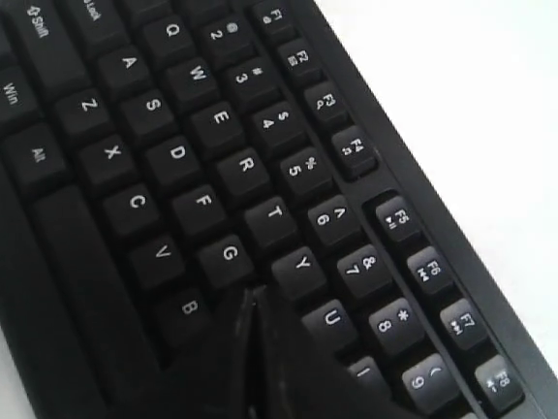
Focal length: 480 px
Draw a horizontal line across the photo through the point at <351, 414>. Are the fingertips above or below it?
The fingertips appear above the point at <351, 414> in the photo.
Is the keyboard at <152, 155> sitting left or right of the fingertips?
The answer is left.
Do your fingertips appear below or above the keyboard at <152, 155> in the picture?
The fingertips appear below the keyboard at <152, 155> in the picture.
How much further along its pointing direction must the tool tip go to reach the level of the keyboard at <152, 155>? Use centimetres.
5.3 centimetres or so.
